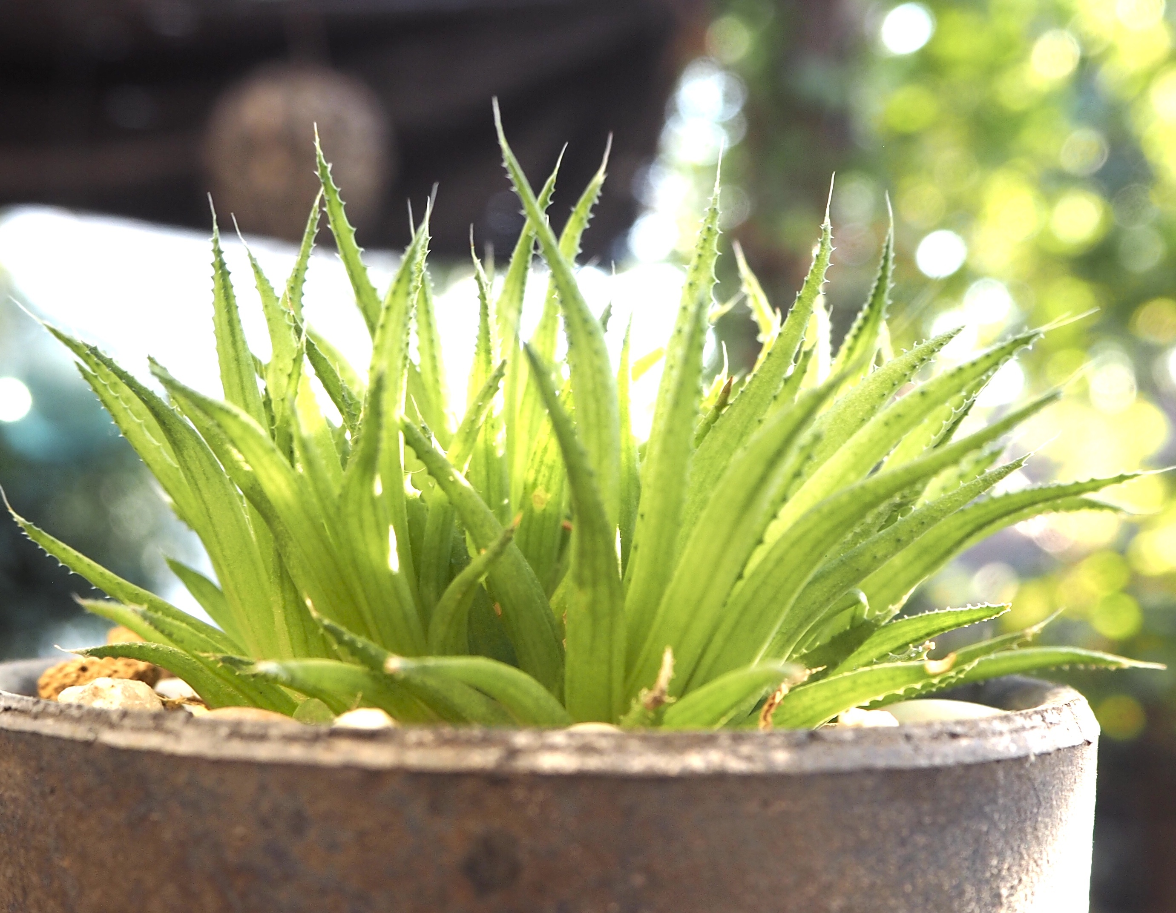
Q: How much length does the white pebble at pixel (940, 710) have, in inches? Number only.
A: 0.7
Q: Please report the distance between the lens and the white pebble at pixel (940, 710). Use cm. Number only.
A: 24.9
